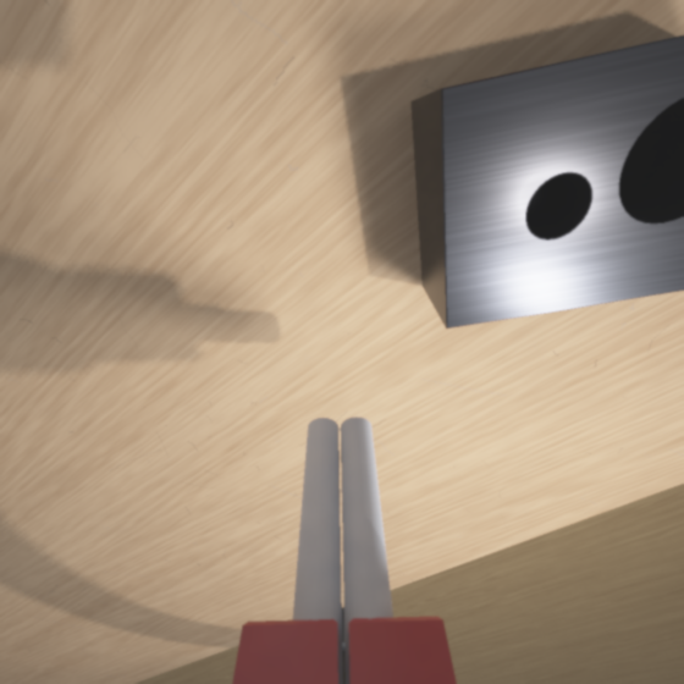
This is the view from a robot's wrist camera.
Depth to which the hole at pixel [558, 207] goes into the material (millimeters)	20
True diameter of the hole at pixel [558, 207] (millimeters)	23
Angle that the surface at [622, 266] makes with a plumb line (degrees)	90
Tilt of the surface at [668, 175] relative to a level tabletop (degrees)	90
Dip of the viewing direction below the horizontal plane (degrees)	58
